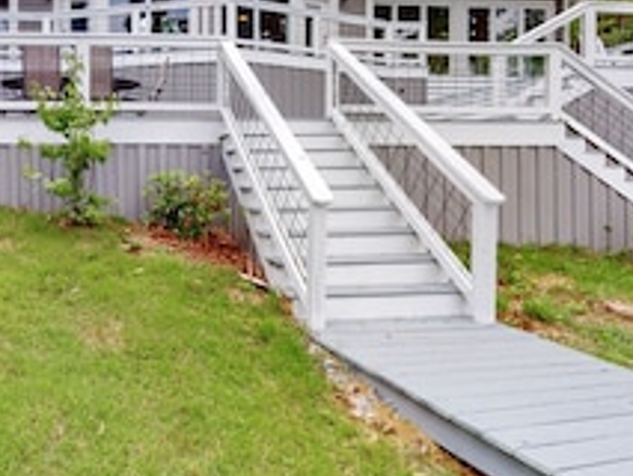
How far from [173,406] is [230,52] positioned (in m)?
4.22

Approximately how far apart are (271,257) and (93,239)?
1490mm

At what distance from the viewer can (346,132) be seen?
6.84m

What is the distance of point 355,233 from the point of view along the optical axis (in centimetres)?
560

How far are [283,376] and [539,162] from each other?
4.94 m

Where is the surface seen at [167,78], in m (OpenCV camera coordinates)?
(-2.04, -2.13, 9.00)

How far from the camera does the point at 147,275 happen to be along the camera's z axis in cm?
495

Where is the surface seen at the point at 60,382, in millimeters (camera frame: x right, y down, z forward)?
(-1285, 711, 3336)

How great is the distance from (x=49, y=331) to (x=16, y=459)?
125 cm

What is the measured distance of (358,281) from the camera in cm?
513

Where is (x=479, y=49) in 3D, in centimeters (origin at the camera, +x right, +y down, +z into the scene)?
(156, -201, 782)

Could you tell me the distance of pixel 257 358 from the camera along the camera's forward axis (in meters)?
4.08

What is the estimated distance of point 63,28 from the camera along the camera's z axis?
1096 centimetres

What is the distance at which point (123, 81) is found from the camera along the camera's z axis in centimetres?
831

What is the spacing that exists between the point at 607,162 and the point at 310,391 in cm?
571

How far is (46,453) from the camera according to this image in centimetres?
280

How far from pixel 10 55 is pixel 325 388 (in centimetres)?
647

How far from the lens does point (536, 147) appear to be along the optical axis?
314 inches
